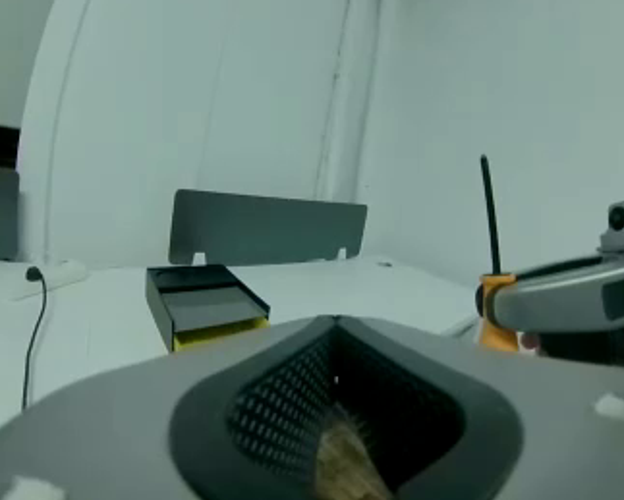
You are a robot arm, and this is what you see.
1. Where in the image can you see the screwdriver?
(495, 280)
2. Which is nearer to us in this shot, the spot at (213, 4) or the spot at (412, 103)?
the spot at (213, 4)
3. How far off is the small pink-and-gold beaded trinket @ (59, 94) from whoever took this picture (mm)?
no small pink-and-gold beaded trinket visible
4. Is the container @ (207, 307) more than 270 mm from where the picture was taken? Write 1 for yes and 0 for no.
1
